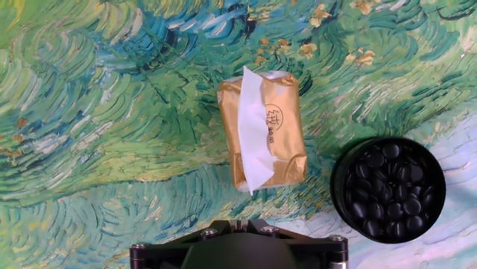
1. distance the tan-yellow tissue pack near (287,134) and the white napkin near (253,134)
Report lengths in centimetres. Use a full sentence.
The real-world distance between the tan-yellow tissue pack near (287,134) and the white napkin near (253,134) is approximately 5.3 cm.
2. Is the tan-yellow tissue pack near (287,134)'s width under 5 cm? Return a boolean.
False
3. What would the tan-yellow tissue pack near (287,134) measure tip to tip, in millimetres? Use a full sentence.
The true length of the tan-yellow tissue pack near (287,134), not its pixel size, is 134 mm.
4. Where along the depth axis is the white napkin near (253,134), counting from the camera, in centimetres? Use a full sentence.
In this image, the depth of the white napkin near (253,134) is roughly 35.8 cm.
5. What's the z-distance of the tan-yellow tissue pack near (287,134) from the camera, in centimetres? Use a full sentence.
Seen from the camera, the tan-yellow tissue pack near (287,134) lies at a depth of 39.2 cm.
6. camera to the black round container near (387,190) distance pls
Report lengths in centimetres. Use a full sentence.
From where the picture was taken, the black round container near (387,190) is about 40.5 cm away.
